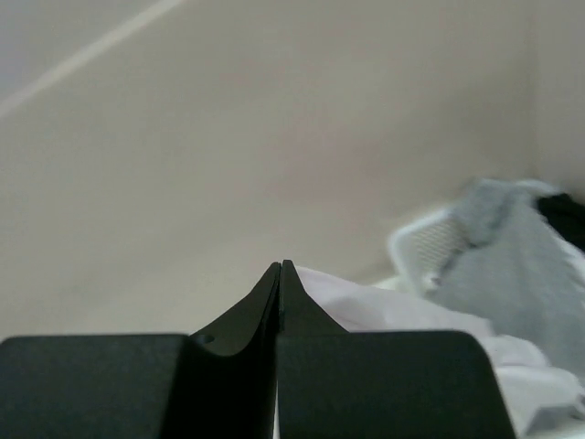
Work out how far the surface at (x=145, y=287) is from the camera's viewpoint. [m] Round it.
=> around 0.63 m
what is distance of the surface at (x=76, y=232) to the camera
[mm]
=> around 536 mm
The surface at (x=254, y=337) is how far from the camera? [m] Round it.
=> around 0.08 m
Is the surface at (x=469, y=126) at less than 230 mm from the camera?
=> no
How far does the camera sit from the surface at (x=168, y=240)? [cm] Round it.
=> around 57 cm
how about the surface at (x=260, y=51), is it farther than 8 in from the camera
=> yes
